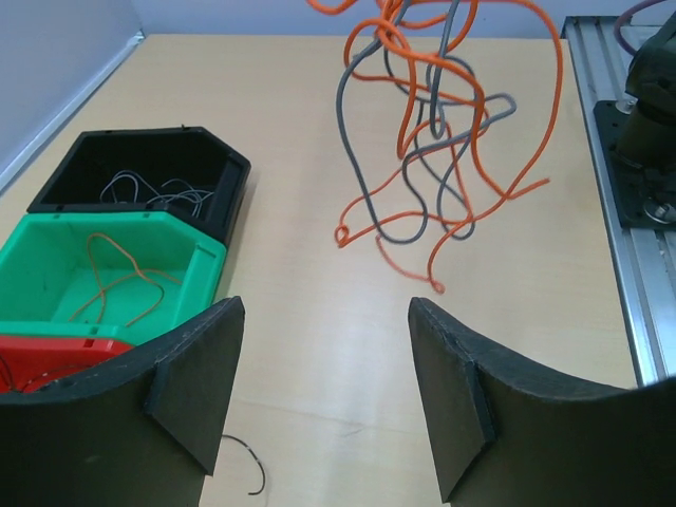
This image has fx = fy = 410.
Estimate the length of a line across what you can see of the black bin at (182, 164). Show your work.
Real size ≈ 18.4 cm
Edge pixels: (63, 161), (243, 191)
Size in the image = sqrt((243 - 63)^2 + (191 - 161)^2) = 182 px
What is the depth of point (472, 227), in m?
0.420
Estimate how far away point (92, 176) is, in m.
0.444
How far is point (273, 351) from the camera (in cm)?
36.3
